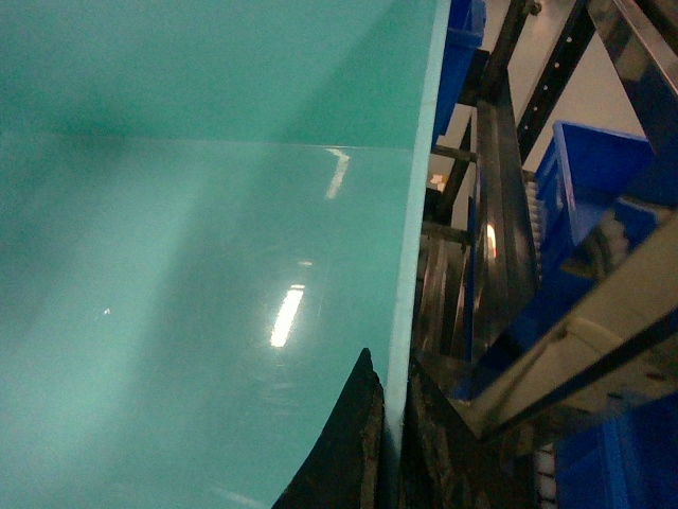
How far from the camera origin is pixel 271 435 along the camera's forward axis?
0.17m

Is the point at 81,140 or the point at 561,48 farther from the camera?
the point at 561,48

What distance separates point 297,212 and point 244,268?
1.49 inches

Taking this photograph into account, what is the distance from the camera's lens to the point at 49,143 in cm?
25.1

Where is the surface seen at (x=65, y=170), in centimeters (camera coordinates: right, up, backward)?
(-16.0, 5.2, -24.2)

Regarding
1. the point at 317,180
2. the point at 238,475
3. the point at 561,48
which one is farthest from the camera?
the point at 561,48

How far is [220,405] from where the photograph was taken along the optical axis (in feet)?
0.58

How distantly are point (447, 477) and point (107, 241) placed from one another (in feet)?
0.69

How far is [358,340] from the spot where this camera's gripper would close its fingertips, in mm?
82

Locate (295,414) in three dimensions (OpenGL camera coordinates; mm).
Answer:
(-21, -62, -172)

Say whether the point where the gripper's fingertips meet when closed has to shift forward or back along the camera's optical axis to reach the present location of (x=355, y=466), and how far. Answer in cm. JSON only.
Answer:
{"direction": "back", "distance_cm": 3.4}

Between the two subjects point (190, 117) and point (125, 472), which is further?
point (190, 117)

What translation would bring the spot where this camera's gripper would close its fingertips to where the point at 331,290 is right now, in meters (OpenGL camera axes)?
(-0.016, 0.010, -0.092)

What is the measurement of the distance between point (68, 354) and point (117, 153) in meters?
0.12

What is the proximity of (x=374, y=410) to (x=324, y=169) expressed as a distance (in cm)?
16.0

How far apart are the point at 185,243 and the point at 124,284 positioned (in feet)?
0.12

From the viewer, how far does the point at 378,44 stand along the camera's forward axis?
0.16 metres

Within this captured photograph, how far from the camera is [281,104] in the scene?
0.20 m

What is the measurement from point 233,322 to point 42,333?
9.3 cm

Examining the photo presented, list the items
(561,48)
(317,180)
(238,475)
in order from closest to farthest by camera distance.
(238,475) < (317,180) < (561,48)

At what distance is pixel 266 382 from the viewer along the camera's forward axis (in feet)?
0.59

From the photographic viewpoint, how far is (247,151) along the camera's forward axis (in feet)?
0.76

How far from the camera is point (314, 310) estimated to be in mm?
190

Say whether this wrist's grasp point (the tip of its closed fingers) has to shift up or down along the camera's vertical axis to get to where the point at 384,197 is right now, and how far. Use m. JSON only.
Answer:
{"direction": "up", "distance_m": 0.054}

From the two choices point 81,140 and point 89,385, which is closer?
point 89,385

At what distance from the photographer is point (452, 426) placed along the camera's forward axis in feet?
0.25

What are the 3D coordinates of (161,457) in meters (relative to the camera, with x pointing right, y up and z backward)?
(-0.075, -0.080, -0.172)
